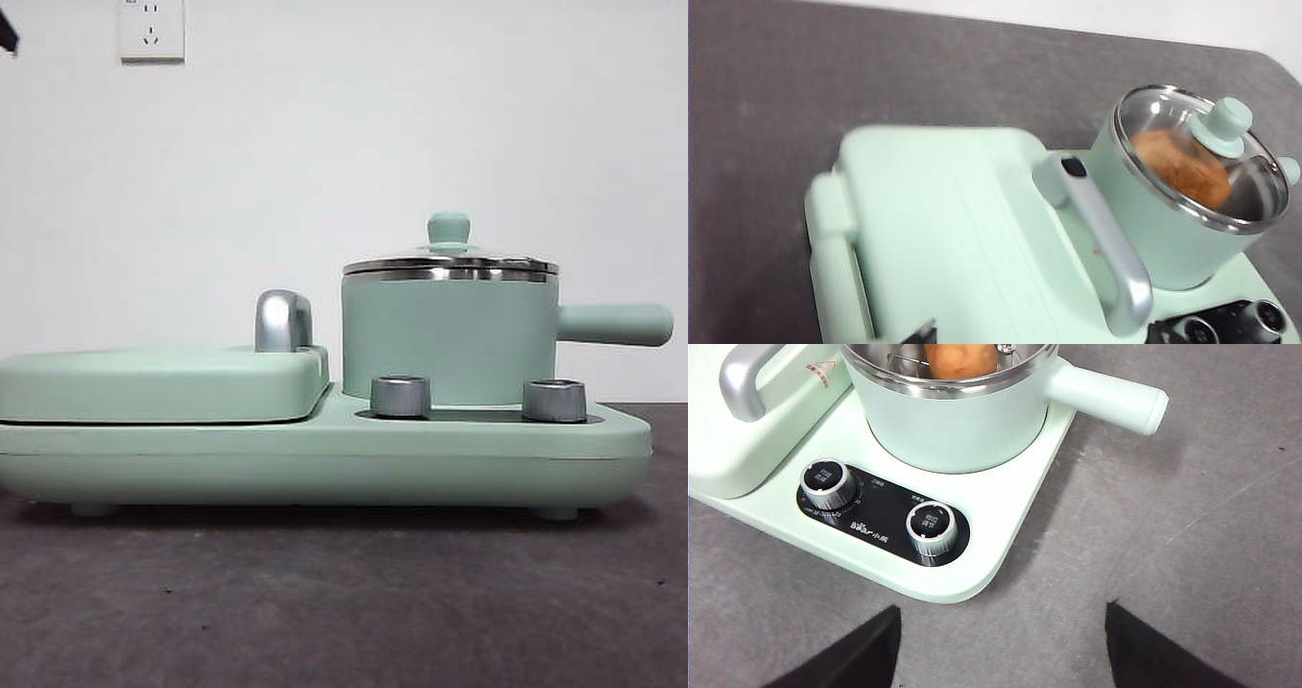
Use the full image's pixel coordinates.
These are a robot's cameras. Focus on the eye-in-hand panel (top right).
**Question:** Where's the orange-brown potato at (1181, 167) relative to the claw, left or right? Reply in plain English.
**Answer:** I'm going with right.

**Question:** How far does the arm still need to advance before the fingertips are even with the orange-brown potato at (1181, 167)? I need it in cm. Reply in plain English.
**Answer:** Looks like 28.1 cm.

